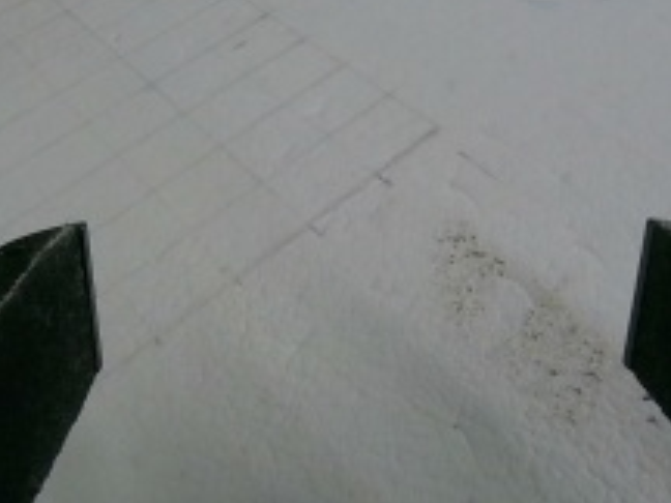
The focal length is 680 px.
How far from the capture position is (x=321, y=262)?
0.544 feet

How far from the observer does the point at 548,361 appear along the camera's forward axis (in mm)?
147

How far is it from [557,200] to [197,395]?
0.099 meters

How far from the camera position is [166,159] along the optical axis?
18.9 cm

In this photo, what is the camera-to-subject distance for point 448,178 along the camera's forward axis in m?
0.178

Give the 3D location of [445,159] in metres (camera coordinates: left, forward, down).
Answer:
(-0.029, 0.182, -0.025)

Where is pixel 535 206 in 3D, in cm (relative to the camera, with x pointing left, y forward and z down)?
(-4.9, 17.1, -1.1)

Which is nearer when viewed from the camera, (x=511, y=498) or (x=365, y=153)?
(x=511, y=498)

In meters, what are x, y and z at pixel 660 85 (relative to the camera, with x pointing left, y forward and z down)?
(-0.090, 0.192, -0.046)

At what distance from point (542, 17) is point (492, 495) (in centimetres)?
14.9

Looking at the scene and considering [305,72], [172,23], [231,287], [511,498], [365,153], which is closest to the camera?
[511,498]

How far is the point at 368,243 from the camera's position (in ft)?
0.551

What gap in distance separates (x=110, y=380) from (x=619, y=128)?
0.145m

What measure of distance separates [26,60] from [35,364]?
17.7cm

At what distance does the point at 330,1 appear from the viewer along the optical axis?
227 millimetres

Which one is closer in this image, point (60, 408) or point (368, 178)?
point (60, 408)

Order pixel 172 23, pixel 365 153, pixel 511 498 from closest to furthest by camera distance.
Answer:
pixel 511 498, pixel 365 153, pixel 172 23

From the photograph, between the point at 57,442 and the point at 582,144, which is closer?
the point at 57,442

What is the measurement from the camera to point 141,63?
0.216 meters

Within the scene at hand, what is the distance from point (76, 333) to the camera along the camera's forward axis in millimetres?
92

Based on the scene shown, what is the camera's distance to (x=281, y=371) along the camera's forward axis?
0.150m

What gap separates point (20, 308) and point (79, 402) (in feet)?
0.073

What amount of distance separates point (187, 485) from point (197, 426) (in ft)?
0.040
